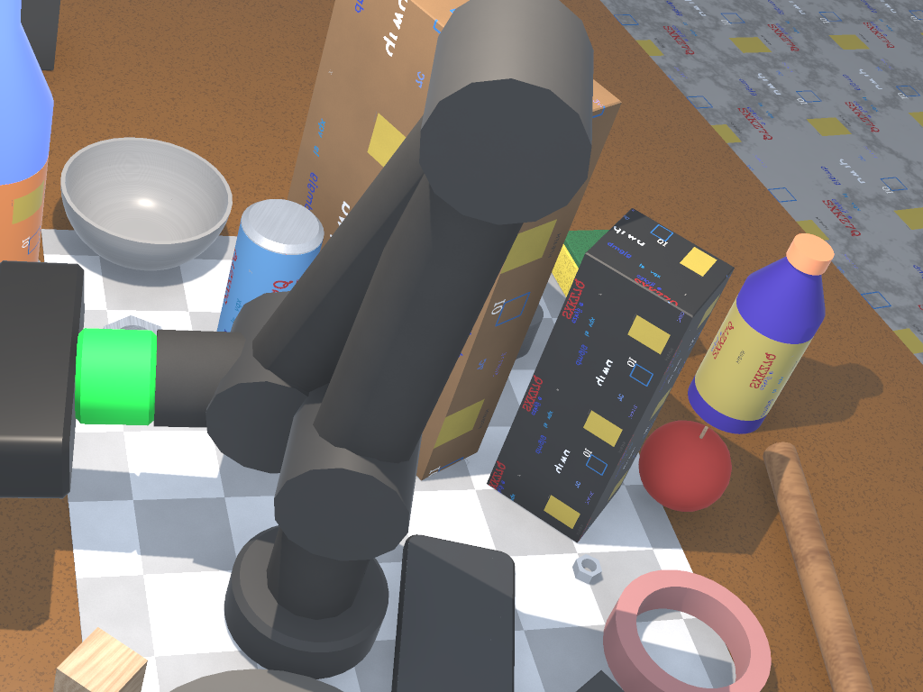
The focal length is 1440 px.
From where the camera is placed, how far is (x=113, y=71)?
120.8 cm

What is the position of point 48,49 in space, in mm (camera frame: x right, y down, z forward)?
(-336, -242, 1168)

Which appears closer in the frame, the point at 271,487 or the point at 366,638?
the point at 366,638

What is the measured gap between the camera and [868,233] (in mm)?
2708

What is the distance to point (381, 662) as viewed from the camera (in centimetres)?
84.8

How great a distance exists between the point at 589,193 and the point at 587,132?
0.698 metres

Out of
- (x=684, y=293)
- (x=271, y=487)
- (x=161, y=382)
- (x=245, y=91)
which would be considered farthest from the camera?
(x=245, y=91)

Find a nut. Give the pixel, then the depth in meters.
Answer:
(589, 564), 0.944 meters

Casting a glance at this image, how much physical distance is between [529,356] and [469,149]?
1.677 ft

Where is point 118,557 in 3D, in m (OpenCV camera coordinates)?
(-0.204, 0.125, 0.852)

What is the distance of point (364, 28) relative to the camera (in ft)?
2.818

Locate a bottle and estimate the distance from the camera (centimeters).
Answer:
(763, 339), 102.6 centimeters

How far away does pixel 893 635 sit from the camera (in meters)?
0.980

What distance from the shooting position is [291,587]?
2.631 feet

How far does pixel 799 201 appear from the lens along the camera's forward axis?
2.726 metres

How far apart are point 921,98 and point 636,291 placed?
2.571m

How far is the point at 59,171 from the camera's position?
1095 millimetres

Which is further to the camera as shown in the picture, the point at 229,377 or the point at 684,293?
the point at 684,293

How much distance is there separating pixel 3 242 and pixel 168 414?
17.6 cm
